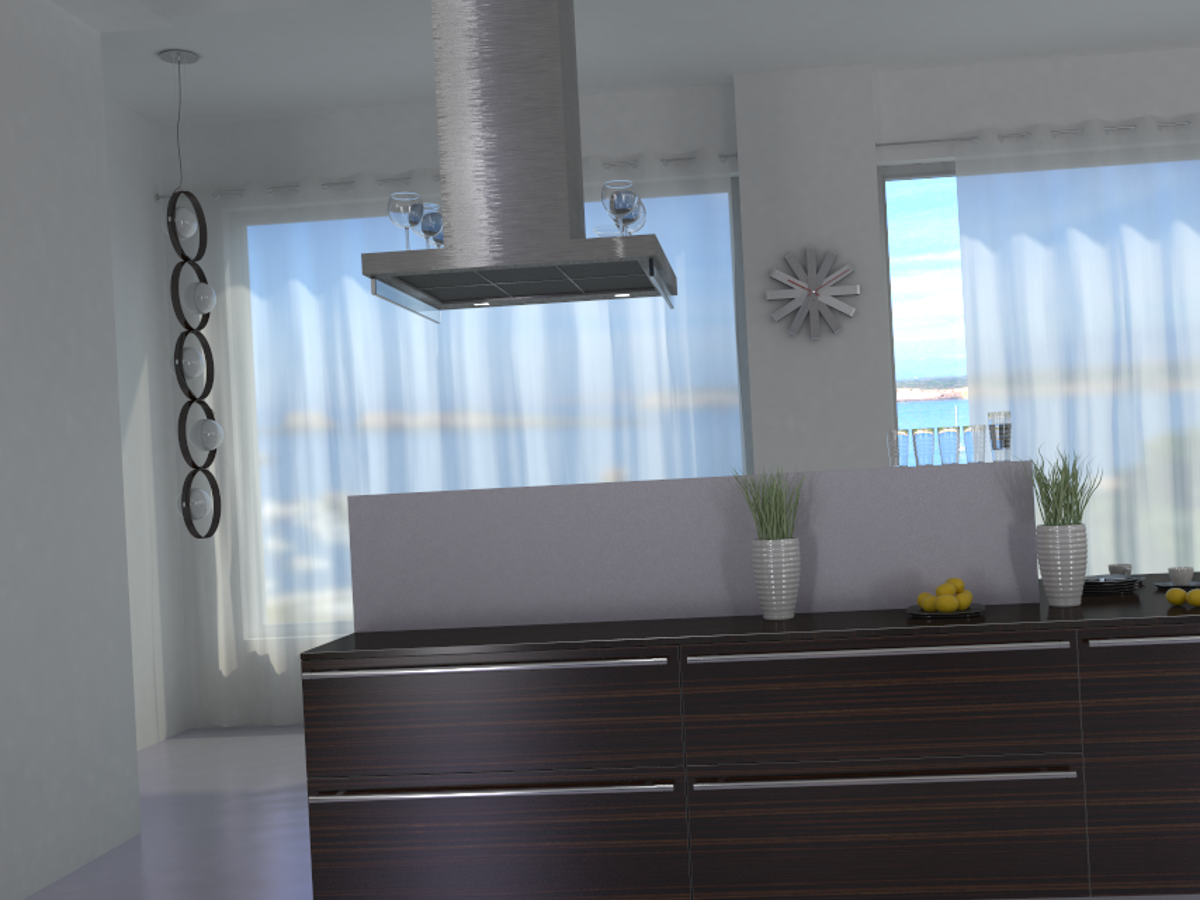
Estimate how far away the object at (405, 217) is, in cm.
428.6
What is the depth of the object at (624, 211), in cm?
427.1
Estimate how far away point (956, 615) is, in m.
3.706
